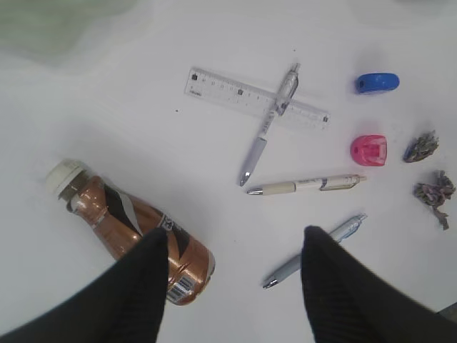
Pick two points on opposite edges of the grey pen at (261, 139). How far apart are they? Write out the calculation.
Physical span ≈ 14.9 cm
Endpoints: (240, 184), (299, 65)
Span in the image = √((299 - 240)² + (184 - 65)²) = 133 px
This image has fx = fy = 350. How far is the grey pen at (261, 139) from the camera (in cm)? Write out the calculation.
Distance from the camera = focal length · physical span / span in the image = 350 · 14.9 / 133 = 39.2 cm
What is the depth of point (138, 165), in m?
0.347
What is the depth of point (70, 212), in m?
0.330
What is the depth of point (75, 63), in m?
0.328
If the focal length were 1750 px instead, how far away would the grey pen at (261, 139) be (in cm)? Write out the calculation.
Distance from the camera = focal length · physical span / span in the image = 1750 · 14.9 / 133 = 196.1 cm
